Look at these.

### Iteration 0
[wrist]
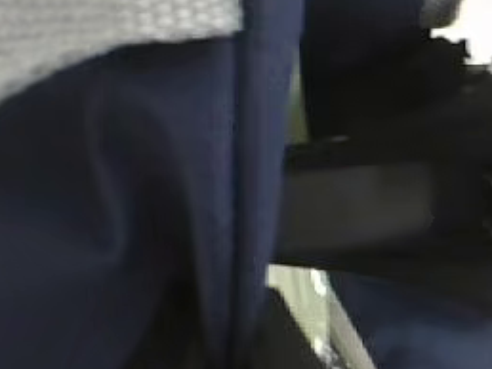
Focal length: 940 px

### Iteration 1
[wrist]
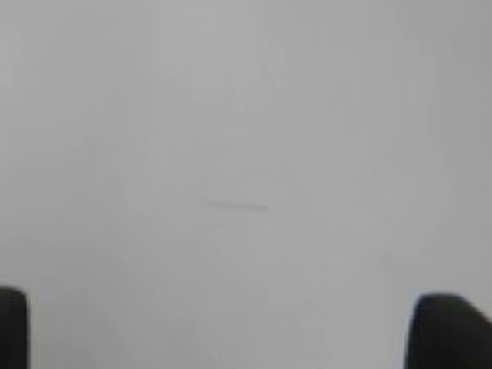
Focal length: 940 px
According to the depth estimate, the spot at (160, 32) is 40.0 centimetres from the camera.
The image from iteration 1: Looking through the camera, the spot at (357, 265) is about 34.4 centimetres away.
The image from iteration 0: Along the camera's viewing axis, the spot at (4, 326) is 13.0 centimetres out.
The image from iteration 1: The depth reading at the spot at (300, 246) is 34.7 centimetres.
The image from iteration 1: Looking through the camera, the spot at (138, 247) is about 34.3 centimetres away.
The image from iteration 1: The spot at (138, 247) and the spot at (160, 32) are 10.5 centimetres apart.
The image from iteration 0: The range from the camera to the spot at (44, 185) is 12.6 centimetres.
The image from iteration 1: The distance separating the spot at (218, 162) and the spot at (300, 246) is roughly 4.7 centimetres.
